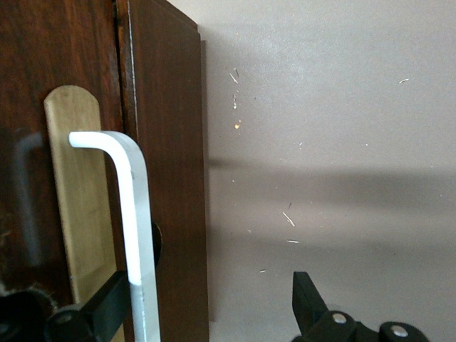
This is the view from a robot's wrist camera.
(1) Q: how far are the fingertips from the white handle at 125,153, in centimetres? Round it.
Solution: The fingertips are 9 cm from the white handle at 125,153.
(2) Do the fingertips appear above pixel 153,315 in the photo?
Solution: Yes.
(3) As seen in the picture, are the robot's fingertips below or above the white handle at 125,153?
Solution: The robot's fingertips appear below the white handle at 125,153 in the picture.
